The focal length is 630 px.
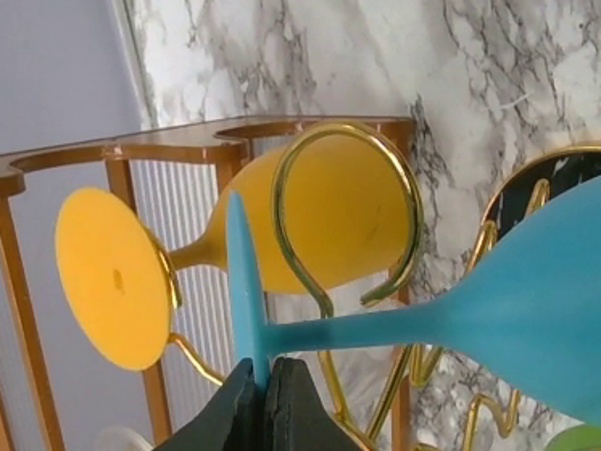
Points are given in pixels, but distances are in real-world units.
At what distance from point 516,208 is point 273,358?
1.085 ft

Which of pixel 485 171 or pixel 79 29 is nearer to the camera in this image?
pixel 485 171

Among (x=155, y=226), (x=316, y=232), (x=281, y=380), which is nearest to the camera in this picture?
(x=281, y=380)

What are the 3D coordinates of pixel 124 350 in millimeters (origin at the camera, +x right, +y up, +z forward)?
(-71, -50, 250)

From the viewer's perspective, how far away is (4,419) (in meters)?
0.433

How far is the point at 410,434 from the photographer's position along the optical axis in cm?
56.6

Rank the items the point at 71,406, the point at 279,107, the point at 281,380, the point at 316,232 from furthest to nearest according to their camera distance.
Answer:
the point at 71,406
the point at 279,107
the point at 316,232
the point at 281,380

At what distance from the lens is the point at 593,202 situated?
15.7cm

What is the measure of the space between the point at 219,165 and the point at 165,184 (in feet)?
0.308

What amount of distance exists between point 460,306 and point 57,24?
2.094 feet

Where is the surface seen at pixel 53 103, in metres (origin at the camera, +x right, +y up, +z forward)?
(-0.254, 0.124, 0.667)

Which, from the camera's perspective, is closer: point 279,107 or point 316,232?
point 316,232

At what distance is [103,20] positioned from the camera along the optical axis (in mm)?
713

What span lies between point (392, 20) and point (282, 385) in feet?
1.371

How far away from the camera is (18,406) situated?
1.405 feet

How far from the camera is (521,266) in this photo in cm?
15.1

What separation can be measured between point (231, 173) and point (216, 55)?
0.251 m

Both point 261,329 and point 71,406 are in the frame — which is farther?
point 71,406

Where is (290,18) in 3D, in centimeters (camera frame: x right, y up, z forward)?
(-0.8, 17.2, 55.1)

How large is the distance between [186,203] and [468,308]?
0.350 meters

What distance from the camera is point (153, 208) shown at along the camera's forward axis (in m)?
0.495

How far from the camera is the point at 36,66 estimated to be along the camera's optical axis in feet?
2.150

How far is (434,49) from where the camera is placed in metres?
0.471
